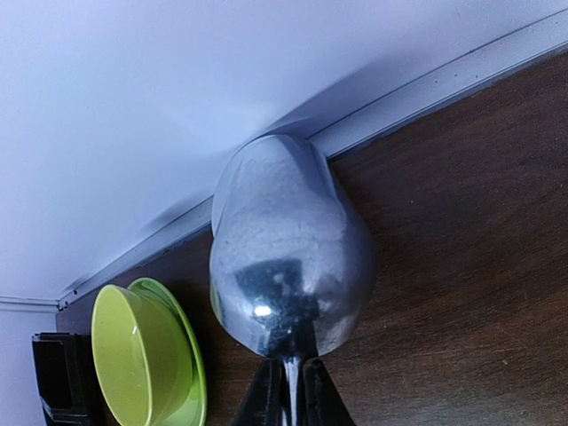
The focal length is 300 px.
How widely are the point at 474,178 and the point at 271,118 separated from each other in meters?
0.108

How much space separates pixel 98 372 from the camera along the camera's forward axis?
0.198 metres

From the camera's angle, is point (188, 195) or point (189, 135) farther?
point (188, 195)

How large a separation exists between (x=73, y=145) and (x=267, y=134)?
11.5 centimetres

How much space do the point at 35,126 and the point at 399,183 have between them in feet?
0.625

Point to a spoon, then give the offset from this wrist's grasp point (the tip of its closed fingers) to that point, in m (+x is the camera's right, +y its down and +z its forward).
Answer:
(288, 257), offset (-0.002, -0.042, -0.013)

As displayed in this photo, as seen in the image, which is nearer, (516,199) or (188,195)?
(516,199)

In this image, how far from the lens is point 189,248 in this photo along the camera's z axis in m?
0.227

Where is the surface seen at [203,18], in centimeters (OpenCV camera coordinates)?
(-3.2, -7.3, 9.4)

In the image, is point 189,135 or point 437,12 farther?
point 189,135

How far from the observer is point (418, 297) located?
0.405ft

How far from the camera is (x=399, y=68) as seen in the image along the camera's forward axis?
134 millimetres

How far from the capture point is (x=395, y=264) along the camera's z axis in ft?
0.436

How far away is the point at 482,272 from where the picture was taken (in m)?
0.108

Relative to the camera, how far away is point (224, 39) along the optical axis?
10.6 cm

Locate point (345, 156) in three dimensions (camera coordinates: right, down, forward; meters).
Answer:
(0.031, -0.029, 0.159)

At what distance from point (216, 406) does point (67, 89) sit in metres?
0.220

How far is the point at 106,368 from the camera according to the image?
20.2 centimetres
